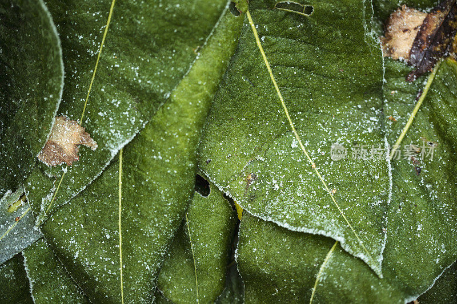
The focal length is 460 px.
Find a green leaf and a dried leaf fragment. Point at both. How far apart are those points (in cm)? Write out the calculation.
Green leaf: at (142, 190), depth ≈ 14.3 cm
Dried leaf fragment: at (65, 142), depth ≈ 14.1 cm
Offset across the image ≈ 2.7 cm
Depth offset = 14.3 − 14.1 = 0.2 cm
Total distance = √(offset across the image² + depth offset²) = √(2.7² + 0.2²) = 2.7 cm
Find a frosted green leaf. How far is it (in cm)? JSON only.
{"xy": [199, 251], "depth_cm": 16.0}
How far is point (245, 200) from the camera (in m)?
0.147
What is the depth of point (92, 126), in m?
0.138
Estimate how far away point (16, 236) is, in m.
0.157
